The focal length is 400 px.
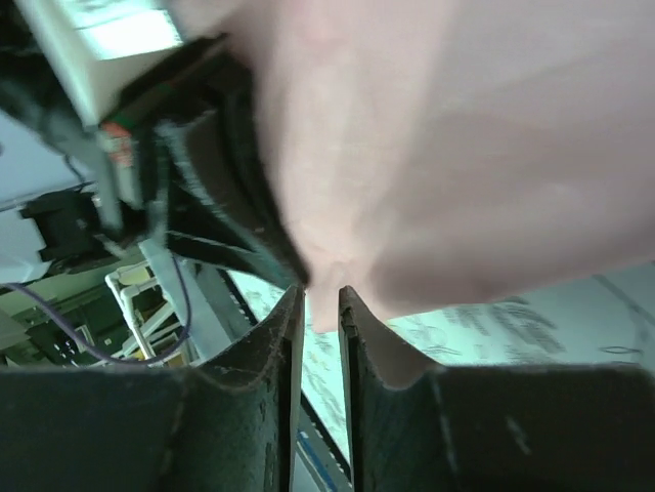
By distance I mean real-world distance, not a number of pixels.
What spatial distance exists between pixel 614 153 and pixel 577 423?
0.071m

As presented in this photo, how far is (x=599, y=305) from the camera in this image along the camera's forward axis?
0.098 meters

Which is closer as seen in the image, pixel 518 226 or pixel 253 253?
pixel 518 226

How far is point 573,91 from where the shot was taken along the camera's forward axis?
3.23 inches

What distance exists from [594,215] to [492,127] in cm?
3.1

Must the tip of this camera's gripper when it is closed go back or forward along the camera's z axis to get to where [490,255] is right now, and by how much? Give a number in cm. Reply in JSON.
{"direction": "back", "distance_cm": 3.2}

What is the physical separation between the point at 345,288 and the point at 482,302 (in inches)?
1.78

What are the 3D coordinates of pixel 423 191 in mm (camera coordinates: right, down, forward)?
(31, -18, 129)

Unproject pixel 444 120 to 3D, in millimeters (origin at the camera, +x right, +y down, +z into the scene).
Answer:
(33, -35, 111)

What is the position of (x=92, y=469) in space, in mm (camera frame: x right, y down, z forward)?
(-17, 16, 29)

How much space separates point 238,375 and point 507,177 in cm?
8.1

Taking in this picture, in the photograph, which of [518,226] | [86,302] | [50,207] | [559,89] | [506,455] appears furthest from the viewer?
[86,302]

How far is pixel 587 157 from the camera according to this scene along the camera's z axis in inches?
3.34

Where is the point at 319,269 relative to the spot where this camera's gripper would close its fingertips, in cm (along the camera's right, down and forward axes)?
(-0.1, -0.6, 6.5)

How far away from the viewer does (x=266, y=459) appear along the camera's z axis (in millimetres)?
64

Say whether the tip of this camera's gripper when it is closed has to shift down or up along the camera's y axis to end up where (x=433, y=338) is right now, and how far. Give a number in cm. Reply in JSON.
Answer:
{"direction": "down", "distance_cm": 1.9}

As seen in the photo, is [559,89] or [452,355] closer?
[559,89]

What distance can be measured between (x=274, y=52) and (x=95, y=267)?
401 mm

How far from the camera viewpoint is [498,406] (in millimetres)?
32

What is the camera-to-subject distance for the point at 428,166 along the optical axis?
4.85 inches

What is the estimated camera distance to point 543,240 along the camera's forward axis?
10.1 centimetres

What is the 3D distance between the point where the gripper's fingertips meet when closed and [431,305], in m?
0.042

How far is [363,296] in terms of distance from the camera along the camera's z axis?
7.37 inches

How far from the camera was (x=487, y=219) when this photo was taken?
0.113 m

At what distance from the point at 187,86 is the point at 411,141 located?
8.7cm

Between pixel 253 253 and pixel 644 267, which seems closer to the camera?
pixel 644 267

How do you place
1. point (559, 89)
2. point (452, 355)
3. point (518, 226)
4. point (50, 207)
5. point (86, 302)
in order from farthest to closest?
1. point (86, 302)
2. point (50, 207)
3. point (452, 355)
4. point (518, 226)
5. point (559, 89)
